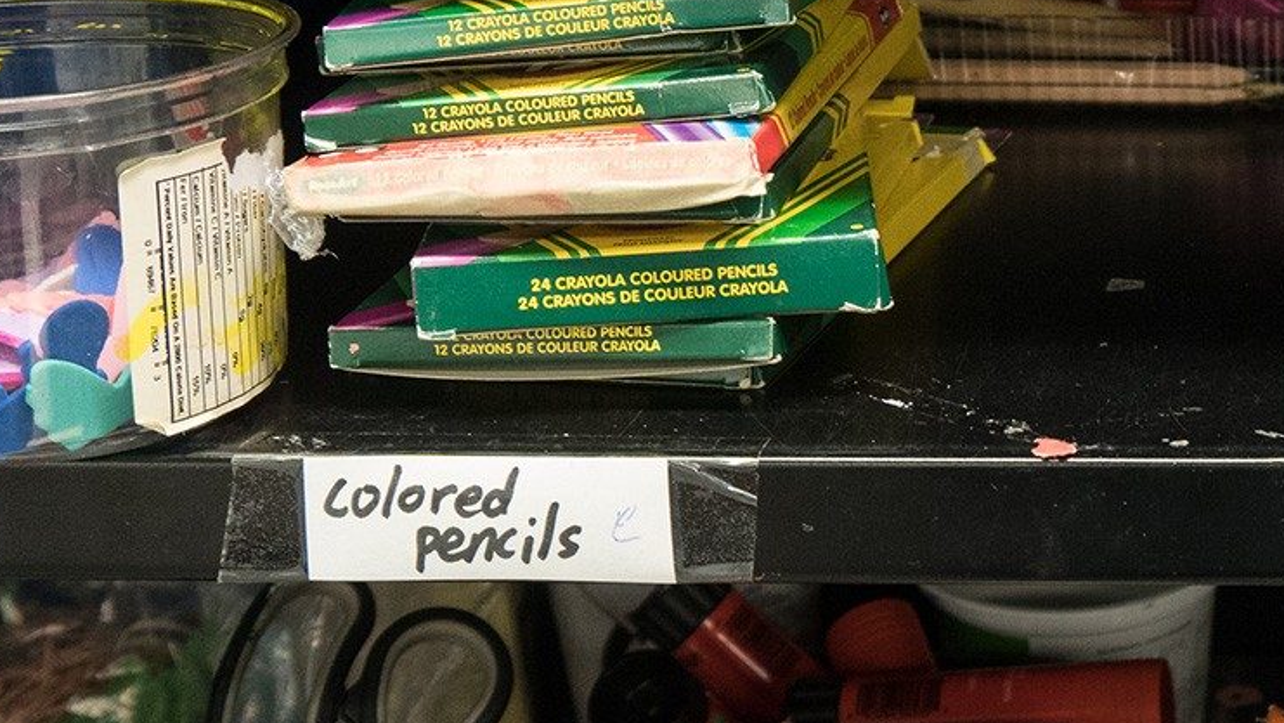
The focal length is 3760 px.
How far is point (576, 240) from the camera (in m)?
0.78
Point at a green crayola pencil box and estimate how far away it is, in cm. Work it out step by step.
Position in the image: (616, 85)
Edges: (305, 130), (886, 32)
Size in the image = sqrt((886 - 305)**2 + (130 - 32)**2) = 589 px
Actual size ~ 12.0 cm
Depth = focal length * actual size / size in the image = 3760 * 12.0 / 589 = 76.6 cm
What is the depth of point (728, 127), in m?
0.76
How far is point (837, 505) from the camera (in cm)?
75.0
